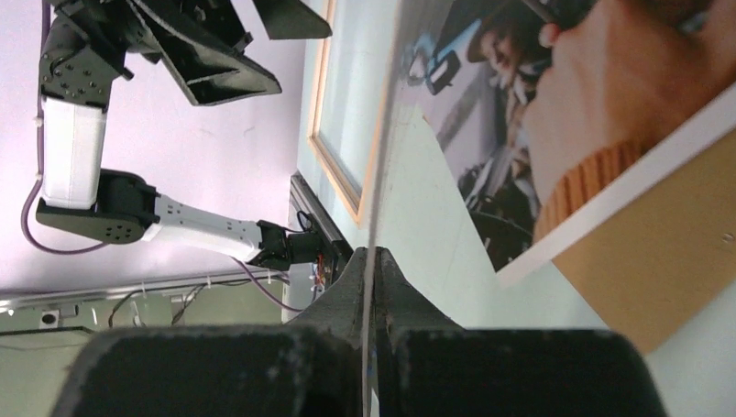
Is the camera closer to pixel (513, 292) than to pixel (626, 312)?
No.

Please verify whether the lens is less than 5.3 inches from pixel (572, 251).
No.

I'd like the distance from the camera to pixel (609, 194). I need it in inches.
About 9.6 inches.

